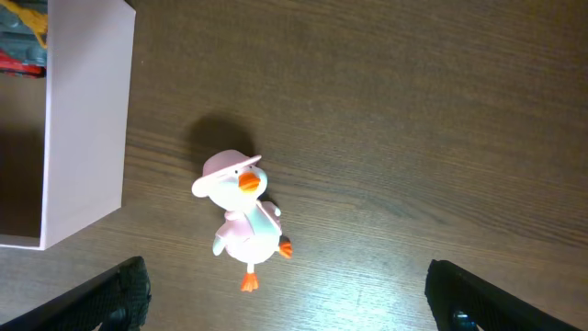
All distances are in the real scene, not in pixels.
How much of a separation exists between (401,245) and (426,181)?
0.242ft

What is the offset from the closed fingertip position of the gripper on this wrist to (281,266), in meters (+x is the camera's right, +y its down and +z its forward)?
(-0.010, 0.072, 0.219)

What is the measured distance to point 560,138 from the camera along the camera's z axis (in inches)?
12.68

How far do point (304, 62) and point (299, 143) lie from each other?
0.259 ft

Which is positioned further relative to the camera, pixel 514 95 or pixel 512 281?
pixel 512 281

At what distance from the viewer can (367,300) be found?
0.327 metres

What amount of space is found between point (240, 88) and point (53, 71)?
0.480 ft

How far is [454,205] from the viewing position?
32.1 cm

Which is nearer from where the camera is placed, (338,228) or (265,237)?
(265,237)

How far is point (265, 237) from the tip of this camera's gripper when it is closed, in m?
0.171

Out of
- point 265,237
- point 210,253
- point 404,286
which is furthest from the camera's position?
point 404,286

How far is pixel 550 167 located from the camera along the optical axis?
0.325m

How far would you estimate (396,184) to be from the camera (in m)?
0.313

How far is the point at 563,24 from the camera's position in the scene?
1.005 feet

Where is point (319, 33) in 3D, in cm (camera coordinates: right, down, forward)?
(2.7, -12.7, 28.8)

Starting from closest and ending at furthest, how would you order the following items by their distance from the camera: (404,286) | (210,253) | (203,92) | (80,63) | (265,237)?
(80,63)
(265,237)
(203,92)
(210,253)
(404,286)

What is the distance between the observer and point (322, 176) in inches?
12.02

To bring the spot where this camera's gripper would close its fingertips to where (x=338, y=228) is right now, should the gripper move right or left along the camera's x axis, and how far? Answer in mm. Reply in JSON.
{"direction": "right", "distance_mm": 50}

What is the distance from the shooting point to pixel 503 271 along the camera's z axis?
1.105 feet

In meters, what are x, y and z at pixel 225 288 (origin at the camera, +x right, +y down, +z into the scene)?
(-0.069, 0.130, 0.312)

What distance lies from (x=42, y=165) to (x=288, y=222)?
9.55 inches

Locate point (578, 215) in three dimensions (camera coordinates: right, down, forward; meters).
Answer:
(0.326, 0.058, 0.335)

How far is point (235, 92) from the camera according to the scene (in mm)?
288

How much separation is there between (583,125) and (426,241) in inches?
8.36

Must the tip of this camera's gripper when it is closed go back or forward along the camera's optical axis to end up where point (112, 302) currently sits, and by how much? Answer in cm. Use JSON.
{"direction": "back", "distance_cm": 2.0}

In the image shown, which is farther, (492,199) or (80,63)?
(492,199)

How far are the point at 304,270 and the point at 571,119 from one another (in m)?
0.332
